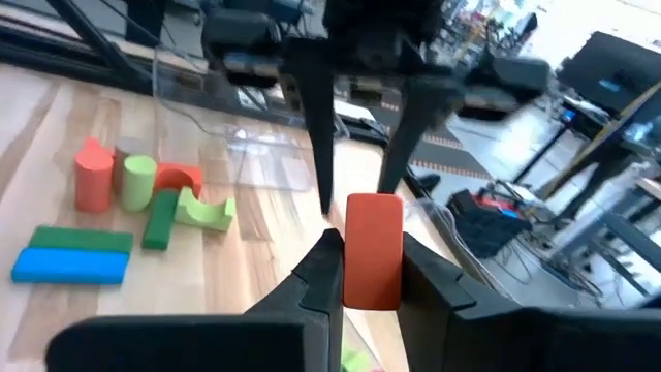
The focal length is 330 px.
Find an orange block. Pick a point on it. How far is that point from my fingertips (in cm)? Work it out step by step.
Where the fingertips would meet: at (369, 244), depth ~ 10.9 cm
Orange block: at (375, 210), depth ~ 9.1 cm
Ahead = object depth - fingertip depth = 9.1 - 10.9 = -1.8 cm
Right of the fingertips ~ 0.0 cm
Down from the fingertips ~ -1.2 cm
Straight-line distance = sqrt(ahead**2 + right**2 + down**2) = sqrt((-1.8)**2 + 0.0**2 + (-1.2)**2) = 2.2 cm
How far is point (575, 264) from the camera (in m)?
2.743
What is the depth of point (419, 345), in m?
0.080
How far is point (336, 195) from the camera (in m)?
0.555
